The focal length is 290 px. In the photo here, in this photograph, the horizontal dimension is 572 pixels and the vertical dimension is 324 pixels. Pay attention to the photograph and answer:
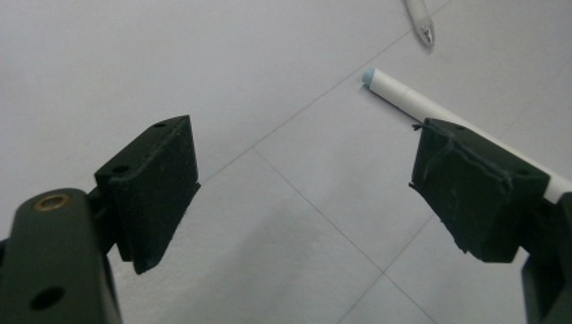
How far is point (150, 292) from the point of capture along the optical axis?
0.128 metres

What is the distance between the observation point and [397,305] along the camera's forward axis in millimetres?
122

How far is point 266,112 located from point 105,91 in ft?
0.369

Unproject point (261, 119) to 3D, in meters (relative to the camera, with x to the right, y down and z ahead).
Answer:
(-0.015, -0.026, 0.177)

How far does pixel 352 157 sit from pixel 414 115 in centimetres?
4.4

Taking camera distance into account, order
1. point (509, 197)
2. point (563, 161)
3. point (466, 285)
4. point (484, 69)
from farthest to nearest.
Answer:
point (484, 69)
point (563, 161)
point (466, 285)
point (509, 197)

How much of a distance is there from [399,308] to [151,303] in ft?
0.346

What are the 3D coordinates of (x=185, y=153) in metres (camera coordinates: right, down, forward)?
(-0.033, -0.003, 0.096)

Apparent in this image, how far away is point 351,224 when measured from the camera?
141 mm

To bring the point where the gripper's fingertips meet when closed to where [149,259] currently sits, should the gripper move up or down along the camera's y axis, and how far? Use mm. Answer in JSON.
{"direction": "down", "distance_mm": 30}

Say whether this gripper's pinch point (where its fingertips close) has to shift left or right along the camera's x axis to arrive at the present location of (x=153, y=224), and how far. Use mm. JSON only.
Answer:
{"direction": "left", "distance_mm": 40}

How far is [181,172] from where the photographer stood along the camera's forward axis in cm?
9.3

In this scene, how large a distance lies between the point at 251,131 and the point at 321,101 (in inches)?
1.88

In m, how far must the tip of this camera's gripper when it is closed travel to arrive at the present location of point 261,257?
0.058

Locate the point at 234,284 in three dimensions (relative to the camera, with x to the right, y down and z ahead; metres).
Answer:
(-0.023, 0.054, 0.128)

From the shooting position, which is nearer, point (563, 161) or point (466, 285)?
point (466, 285)

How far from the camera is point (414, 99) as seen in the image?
0.166 metres

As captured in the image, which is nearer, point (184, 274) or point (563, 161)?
point (184, 274)

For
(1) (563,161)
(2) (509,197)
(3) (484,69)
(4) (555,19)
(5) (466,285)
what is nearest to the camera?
(2) (509,197)

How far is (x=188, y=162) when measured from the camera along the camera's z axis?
3.87 inches

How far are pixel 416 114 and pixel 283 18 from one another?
13.2 cm

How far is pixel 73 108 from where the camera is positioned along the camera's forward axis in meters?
0.189

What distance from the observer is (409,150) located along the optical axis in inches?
6.35

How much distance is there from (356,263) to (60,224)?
0.111 metres

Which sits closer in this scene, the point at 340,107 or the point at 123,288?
the point at 123,288

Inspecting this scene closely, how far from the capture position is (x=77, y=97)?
0.195 m

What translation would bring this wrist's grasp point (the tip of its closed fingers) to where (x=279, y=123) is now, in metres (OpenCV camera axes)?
(-0.008, -0.018, 0.067)
